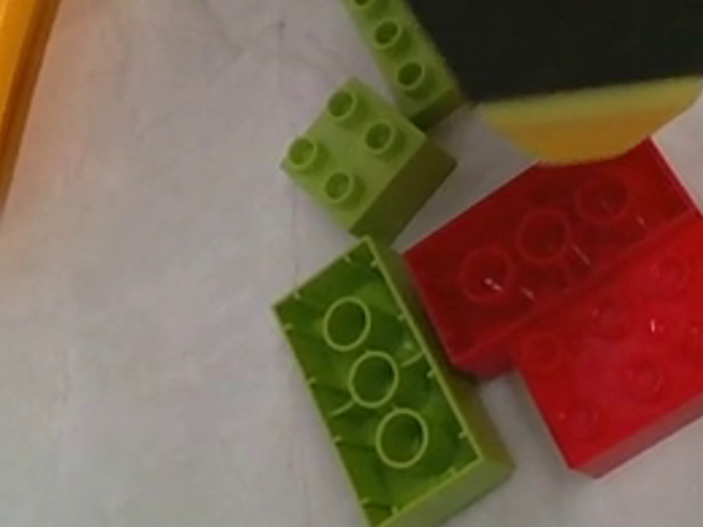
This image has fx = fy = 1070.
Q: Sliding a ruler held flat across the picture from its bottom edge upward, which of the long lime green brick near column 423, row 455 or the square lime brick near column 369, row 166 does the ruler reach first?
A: The long lime green brick
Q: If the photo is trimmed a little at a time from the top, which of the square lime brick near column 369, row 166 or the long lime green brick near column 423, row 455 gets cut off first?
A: The square lime brick
